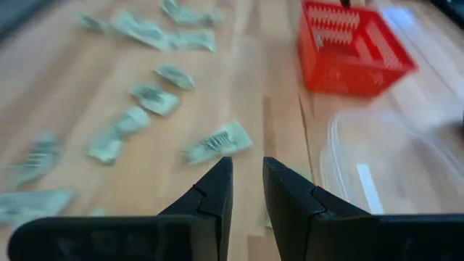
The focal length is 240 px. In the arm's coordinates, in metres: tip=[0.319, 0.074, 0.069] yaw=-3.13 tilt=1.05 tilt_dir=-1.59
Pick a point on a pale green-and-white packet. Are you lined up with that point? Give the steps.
Pale green-and-white packet: at (228, 141)
Going straight down, the gripper lands at: (238, 229)
Error right in the image ≈ -0.009 m
Error up in the image ≈ 0.073 m
Image right, in the arm's axes = (cos(yaw), sin(yaw)) = (cos(-3.13), sin(-3.13)) = (-1.000, -0.012)
Image up, in the arm's axes = (-sin(yaw), cos(yaw)) = (0.012, -1.000)
Move = error right · image right + error up · image up = -0.009 · (-1.000, -0.012) + 0.073 · (0.012, -1.000) = (0.010, -0.073) m
New position = tip + move = (0.319, 0.074) + (0.010, -0.073) = (0.329, 0.001) m
Distance to move = √(0.010² + (-0.073)²) = 0.074 m
Lined up (within 0.02 m)? 0.074 ≥ 0.02, so no
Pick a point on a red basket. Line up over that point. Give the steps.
Red basket: at (355, 51)
Going straight down, the gripper lands at: (238, 229)
Error right in the image ≈ 0.181 m
Error up in the image ≈ 0.263 m
Image right, in the arm's axes = (cos(yaw), sin(yaw)) = (cos(-3.13), sin(-3.13)) = (-1.000, -0.012)
Image up, in the arm's axes = (-sin(yaw), cos(yaw)) = (0.012, -1.000)
Move = error right · image right + error up · image up = 0.181 · (-1.000, -0.012) + 0.263 · (0.012, -1.000) = (-0.178, -0.265) m
New position = tip + move = (0.319, 0.074) + (-0.178, -0.265) = (0.141, -0.191) m
Distance to move = √((-0.178)² + (-0.265)²) = 0.319 m
Lined up already (within 0.02 m)? 0.319 ≥ 0.02, so no
